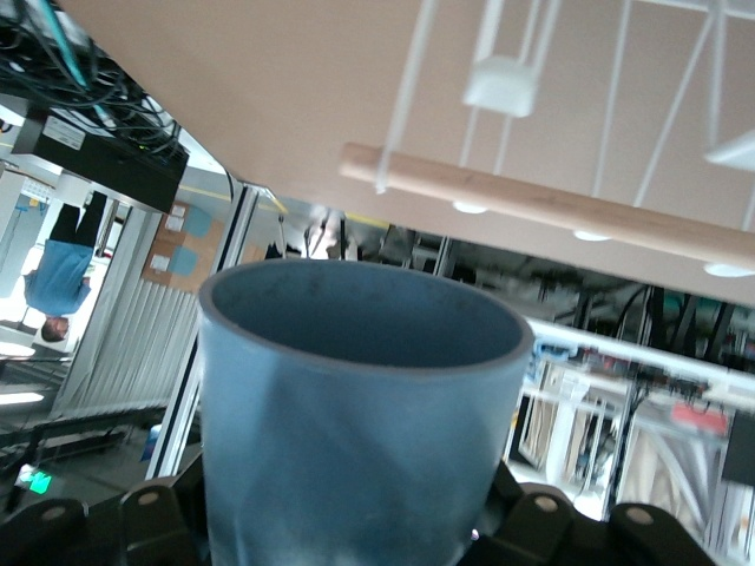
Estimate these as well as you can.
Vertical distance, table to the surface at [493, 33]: 0.0cm
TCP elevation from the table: 28.6cm
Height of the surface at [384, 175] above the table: 17.9cm
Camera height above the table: 24.5cm
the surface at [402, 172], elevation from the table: 17.6cm
